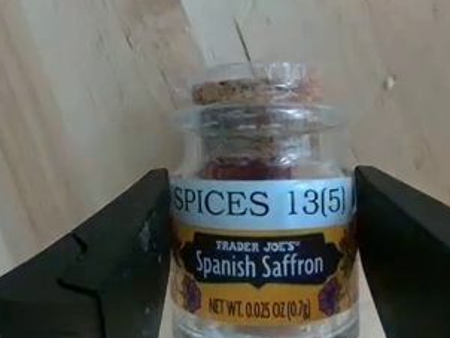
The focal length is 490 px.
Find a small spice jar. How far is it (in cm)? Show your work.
Location: (262, 292)
Opposite edges: (174, 220), (353, 215)
Apparent size = √((353 - 174)² + (220 - 215)²) = 179 px
Real size ≈ 3.5 cm
Depth = focal length · real size / apparent size = 490 · 3.5 / 179 = 9.6 cm
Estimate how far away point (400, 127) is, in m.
0.127
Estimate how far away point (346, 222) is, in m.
0.095
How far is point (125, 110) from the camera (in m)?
0.136
